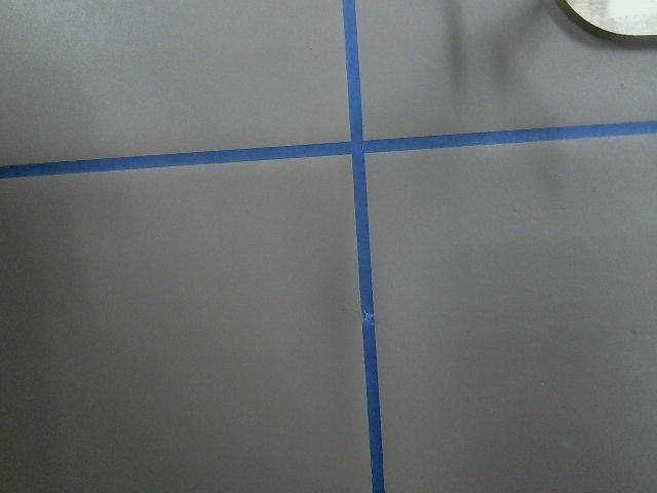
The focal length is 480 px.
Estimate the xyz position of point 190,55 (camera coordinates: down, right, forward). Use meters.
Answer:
(-0.150, -0.108, 0.371)

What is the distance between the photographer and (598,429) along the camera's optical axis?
37.5 centimetres

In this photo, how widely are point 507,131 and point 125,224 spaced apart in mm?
306

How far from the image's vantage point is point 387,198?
1.219ft

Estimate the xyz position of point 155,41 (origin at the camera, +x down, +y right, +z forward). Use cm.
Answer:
(-16.2, -13.5, 37.1)

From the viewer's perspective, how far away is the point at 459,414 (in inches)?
14.84

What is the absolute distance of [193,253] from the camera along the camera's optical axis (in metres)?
0.377

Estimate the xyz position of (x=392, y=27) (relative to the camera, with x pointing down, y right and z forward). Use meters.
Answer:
(-0.170, 0.049, 0.366)

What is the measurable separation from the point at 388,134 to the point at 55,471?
1.250 ft

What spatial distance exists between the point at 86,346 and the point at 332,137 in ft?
0.841

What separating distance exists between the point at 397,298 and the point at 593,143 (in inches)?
7.54

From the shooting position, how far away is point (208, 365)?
0.380 m

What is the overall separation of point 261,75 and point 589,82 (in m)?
0.252

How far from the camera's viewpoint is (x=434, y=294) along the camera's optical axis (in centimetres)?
37.4

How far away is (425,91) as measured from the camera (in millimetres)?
367

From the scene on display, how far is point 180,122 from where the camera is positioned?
37.3 centimetres

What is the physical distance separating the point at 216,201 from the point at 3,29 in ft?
0.711

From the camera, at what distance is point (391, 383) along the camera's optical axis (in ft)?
1.238
